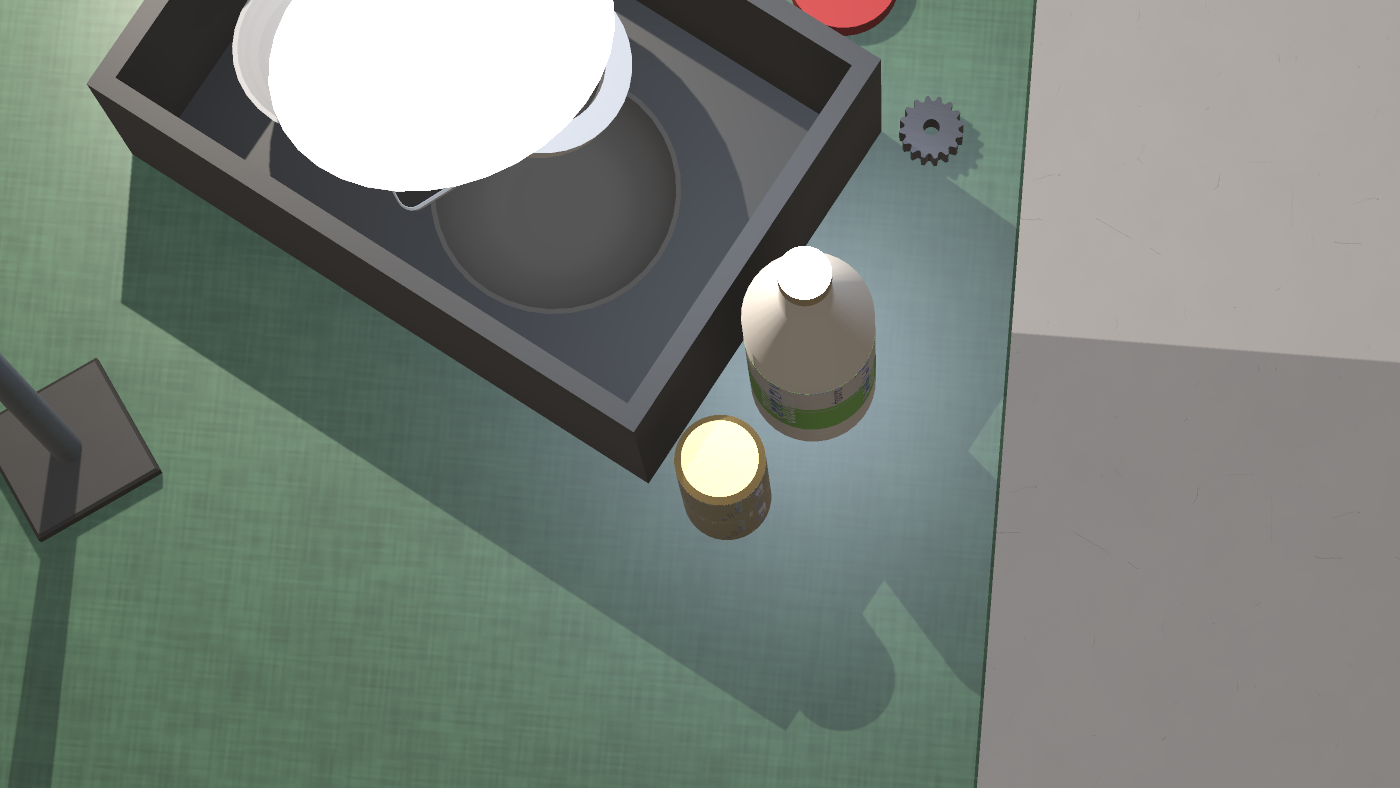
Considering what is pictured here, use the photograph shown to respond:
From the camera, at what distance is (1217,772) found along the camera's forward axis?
3.72 m

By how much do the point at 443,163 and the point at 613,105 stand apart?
13.9 cm

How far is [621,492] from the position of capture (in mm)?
2864

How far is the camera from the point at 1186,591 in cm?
375.2

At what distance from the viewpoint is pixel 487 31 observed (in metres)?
2.79

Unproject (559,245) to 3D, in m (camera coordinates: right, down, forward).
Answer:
(-0.086, -0.090, 2.888)

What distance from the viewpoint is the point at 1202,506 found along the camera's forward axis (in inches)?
148.21

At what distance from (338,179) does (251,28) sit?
0.13 metres

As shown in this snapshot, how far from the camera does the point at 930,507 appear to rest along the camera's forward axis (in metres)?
2.85

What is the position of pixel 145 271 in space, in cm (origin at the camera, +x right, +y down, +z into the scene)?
(-33.9, -7.5, 290.2)

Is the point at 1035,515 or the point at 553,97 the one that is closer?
the point at 553,97

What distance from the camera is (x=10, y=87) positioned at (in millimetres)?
2927

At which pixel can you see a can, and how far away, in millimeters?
(723, 477), 2727 millimeters

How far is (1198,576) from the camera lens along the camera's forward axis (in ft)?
12.32

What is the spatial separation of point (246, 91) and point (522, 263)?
0.681 feet

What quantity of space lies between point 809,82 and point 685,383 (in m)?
0.21

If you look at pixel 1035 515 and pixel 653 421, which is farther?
pixel 1035 515

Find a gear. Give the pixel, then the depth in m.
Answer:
(925,120), 2.880 m

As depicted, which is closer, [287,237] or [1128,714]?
[287,237]
